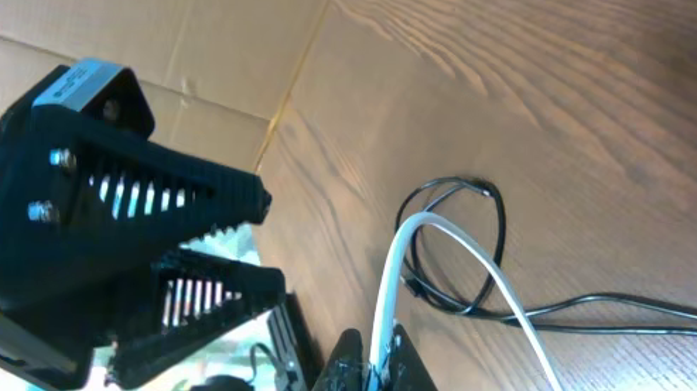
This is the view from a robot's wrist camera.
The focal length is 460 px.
(1) which one is more distant the point at x=79, y=256 or the point at x=177, y=195
Solution: That would be the point at x=177, y=195.
(2) which one is more distant the point at x=491, y=139 or the point at x=323, y=177
Solution: That would be the point at x=323, y=177.
(3) which one is more distant the point at x=170, y=299 or the point at x=535, y=2
Solution: That would be the point at x=535, y=2.
(4) Let me know the depth of the point at x=457, y=153.
Solution: The point at x=457, y=153 sits about 44.9 centimetres away.
